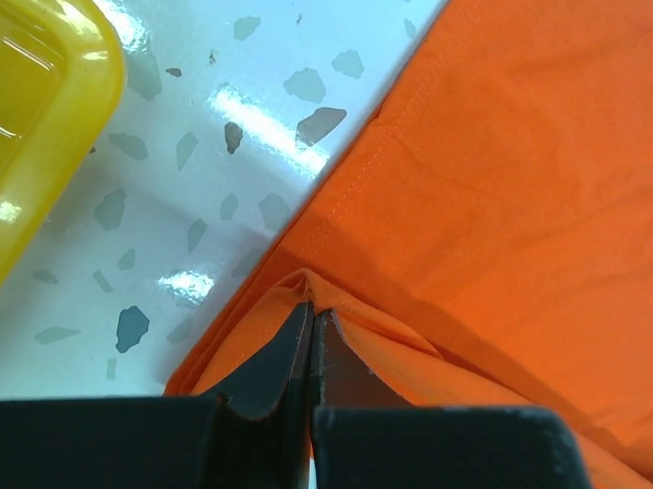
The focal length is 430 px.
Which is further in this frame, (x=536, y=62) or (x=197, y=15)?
(x=536, y=62)

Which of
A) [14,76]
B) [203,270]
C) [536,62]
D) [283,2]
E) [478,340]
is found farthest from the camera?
[478,340]

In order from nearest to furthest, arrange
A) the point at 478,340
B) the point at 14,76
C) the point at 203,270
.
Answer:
the point at 14,76 < the point at 203,270 < the point at 478,340

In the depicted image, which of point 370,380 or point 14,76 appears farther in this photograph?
point 14,76

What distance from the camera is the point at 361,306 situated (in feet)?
0.67

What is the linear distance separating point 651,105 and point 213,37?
256 mm

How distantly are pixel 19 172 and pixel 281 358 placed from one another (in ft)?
0.24

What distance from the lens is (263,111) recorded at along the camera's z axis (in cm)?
17.3

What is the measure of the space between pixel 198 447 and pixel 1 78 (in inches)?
6.18

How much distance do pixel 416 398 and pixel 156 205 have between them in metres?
0.16

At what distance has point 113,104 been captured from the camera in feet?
0.33

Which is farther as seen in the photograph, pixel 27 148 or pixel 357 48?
pixel 357 48

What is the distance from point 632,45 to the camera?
229mm

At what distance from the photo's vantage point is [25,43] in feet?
0.45

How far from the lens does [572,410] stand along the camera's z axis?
1.042 ft

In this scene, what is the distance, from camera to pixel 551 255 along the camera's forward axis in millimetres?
255

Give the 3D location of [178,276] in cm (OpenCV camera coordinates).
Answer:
(-6.3, 1.3, 18.1)

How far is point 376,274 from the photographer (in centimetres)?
21.5

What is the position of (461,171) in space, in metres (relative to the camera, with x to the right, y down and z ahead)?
(0.069, -0.037, 0.215)

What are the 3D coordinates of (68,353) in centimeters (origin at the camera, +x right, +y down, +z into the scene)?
(-10.6, 4.5, 17.5)

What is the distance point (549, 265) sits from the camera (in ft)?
0.84

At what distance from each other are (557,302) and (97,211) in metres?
0.27

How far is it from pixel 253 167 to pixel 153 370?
3.98 inches
